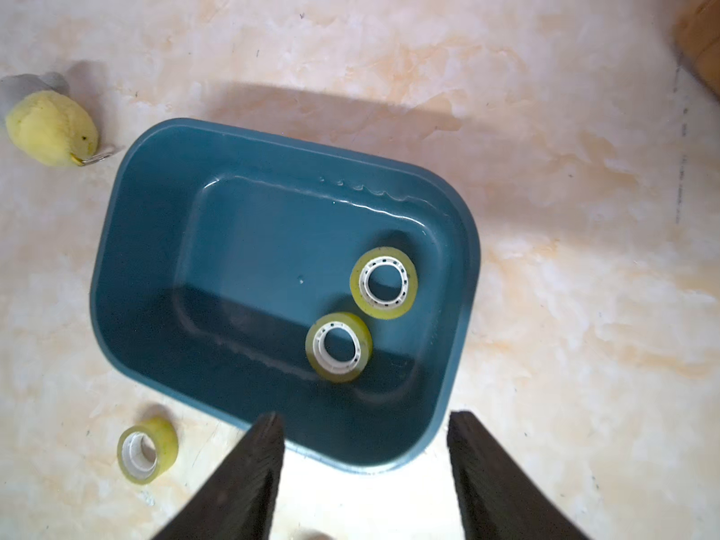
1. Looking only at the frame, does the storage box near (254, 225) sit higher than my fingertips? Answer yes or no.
Yes.
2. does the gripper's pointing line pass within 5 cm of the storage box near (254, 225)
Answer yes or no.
No.
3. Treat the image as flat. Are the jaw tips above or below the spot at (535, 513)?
Above.
